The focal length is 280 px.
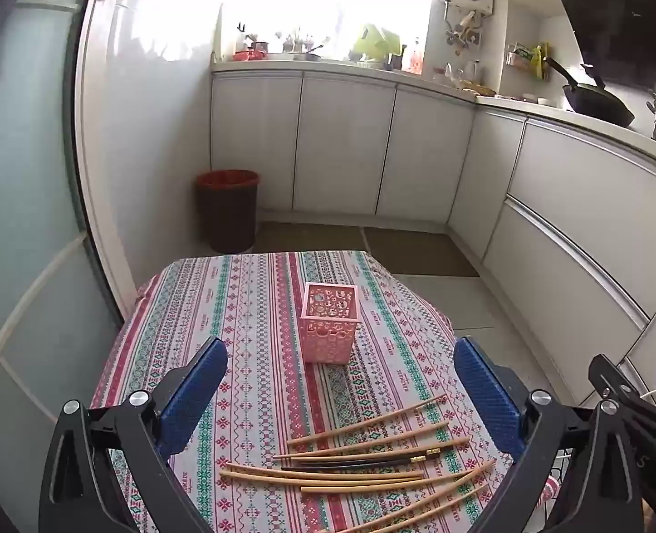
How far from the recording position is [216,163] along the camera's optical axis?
3.780ft

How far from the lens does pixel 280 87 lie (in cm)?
98.4

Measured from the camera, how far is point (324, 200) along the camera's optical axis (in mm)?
1295

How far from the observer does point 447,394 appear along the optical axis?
1.201ft

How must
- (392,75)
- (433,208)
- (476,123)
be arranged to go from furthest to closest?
(433,208) > (476,123) > (392,75)

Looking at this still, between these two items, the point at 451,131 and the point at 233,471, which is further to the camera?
the point at 451,131

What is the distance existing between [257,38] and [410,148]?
1.164 meters

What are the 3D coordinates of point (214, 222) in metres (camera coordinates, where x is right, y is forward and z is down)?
(-0.445, 1.028, -0.171)

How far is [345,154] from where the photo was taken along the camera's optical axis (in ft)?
3.830

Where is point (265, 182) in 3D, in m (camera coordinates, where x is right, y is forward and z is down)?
(-0.291, 1.226, -0.383)

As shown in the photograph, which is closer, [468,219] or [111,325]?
[111,325]

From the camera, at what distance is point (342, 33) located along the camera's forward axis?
1.303 meters

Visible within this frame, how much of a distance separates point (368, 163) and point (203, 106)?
77.2cm

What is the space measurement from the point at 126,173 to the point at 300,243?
79.8cm

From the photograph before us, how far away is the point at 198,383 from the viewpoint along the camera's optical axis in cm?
7.9

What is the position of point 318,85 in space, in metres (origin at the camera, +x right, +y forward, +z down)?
(-0.047, 0.985, -0.750)

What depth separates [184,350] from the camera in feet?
1.289

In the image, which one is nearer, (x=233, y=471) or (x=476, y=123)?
(x=233, y=471)

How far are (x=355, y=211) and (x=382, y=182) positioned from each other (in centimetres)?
19.2

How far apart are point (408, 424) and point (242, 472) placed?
22.5cm

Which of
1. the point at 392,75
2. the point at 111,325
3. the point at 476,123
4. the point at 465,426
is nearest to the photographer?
the point at 465,426

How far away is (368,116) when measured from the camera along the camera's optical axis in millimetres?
1072

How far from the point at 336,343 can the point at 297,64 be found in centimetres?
108.8
